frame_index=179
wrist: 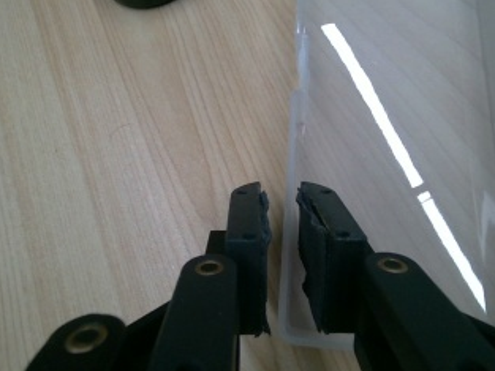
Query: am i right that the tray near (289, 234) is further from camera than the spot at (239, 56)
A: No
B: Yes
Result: A
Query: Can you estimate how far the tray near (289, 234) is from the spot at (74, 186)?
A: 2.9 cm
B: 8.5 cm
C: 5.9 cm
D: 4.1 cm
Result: B
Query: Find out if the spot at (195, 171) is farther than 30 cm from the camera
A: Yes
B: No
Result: B
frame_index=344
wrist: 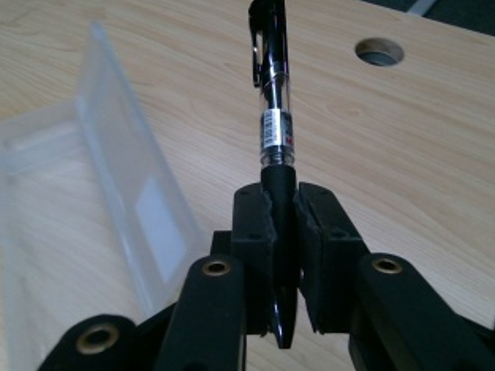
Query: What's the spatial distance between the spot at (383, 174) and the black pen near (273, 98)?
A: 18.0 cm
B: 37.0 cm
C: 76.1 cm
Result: A
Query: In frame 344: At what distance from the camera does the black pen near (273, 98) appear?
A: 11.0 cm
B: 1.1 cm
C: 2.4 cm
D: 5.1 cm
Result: A
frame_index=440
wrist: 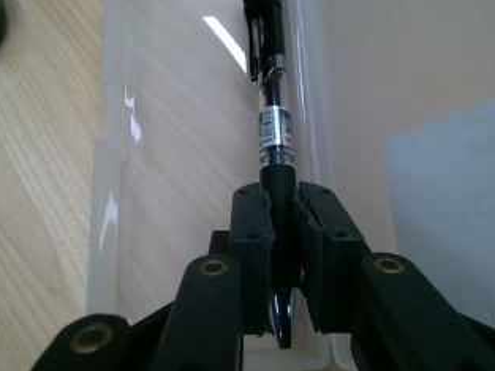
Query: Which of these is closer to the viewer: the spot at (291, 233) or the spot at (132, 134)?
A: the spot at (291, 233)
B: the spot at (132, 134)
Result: A
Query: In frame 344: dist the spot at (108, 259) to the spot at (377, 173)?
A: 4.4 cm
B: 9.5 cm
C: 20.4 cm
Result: C
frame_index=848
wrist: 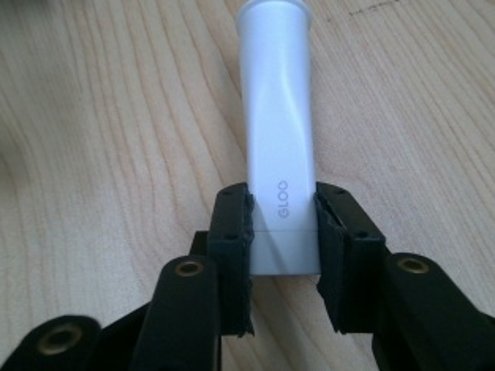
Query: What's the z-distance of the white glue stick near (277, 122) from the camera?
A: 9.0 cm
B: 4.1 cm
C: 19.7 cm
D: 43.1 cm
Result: A
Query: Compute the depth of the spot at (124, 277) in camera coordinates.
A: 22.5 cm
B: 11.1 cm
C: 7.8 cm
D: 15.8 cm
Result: B
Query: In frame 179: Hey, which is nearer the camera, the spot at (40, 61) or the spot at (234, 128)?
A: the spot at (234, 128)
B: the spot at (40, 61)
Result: A
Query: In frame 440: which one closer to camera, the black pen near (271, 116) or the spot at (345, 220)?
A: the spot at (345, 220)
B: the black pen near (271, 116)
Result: A
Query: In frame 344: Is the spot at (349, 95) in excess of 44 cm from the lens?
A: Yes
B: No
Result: B
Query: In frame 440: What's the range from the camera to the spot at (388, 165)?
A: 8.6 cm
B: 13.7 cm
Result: B
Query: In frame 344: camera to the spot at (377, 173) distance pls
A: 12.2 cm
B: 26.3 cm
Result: B
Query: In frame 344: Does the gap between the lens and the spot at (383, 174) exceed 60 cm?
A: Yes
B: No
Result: B
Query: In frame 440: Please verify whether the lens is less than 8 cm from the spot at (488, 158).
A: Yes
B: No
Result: B
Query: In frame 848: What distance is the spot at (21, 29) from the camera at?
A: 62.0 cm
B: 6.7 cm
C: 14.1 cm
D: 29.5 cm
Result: C
